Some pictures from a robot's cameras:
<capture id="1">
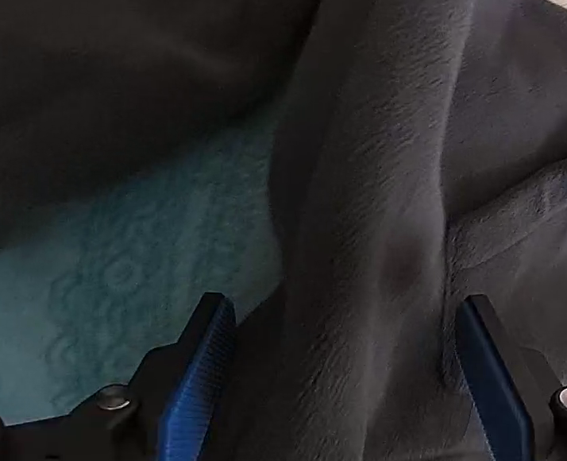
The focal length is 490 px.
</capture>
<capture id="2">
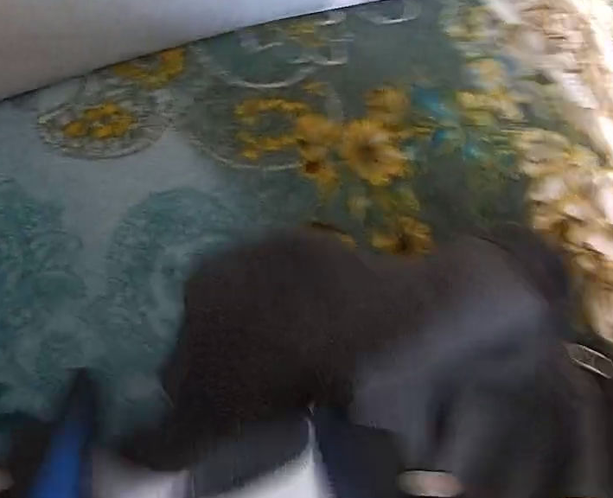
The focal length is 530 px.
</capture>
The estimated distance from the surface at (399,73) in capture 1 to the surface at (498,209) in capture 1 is 0.060 m.
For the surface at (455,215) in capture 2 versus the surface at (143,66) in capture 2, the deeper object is the surface at (455,215) in capture 2.
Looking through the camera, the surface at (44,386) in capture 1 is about 0.121 m away.
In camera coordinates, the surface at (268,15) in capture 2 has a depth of 0.283 m.
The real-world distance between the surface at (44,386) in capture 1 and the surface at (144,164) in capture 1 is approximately 0.069 m.
